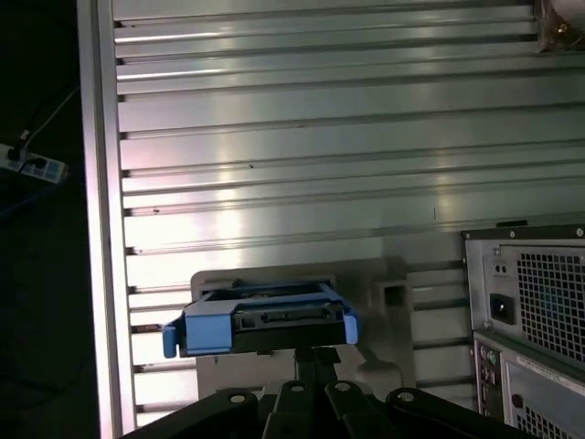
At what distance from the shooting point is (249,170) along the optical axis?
37.5 cm

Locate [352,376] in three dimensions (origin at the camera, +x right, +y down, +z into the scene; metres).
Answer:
(0.061, 0.151, 0.361)

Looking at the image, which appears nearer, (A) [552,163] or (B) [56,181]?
(A) [552,163]

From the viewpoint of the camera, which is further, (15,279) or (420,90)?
(15,279)

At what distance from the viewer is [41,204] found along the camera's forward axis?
116.6cm

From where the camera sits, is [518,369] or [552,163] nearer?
[518,369]

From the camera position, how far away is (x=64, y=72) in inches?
47.16

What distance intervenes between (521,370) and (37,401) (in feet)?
4.569

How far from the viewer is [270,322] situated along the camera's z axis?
21.5 cm

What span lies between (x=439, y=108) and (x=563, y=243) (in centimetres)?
19.1

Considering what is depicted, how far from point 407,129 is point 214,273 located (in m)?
0.249

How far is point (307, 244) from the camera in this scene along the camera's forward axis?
0.371m

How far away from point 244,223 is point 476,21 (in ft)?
1.080

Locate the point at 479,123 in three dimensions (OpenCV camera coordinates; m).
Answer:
(0.199, -0.108, 0.380)

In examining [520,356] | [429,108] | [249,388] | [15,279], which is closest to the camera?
[520,356]

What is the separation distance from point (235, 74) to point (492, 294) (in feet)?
1.109

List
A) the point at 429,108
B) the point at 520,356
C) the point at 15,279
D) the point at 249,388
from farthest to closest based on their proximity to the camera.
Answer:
the point at 15,279
the point at 429,108
the point at 249,388
the point at 520,356

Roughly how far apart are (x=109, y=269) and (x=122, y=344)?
7.7 cm

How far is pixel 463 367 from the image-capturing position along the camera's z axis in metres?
0.368

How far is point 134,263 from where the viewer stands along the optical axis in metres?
0.368

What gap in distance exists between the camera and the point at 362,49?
1.250 ft

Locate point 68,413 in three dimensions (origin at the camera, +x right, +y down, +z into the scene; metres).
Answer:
(-0.718, 0.609, 1.153)

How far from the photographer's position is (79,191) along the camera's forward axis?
1.173 metres
